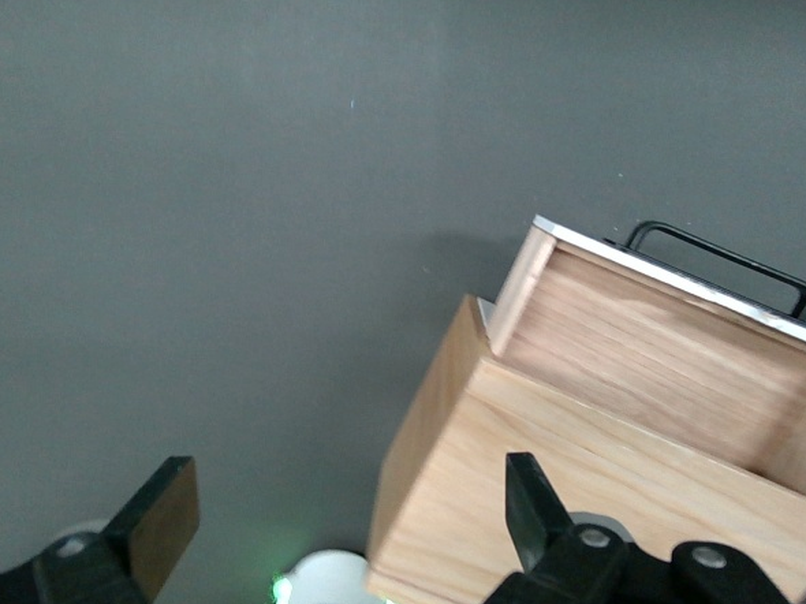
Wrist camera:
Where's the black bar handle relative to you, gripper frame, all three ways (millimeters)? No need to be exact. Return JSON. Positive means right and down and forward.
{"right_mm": 289, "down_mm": -68, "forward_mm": 283}

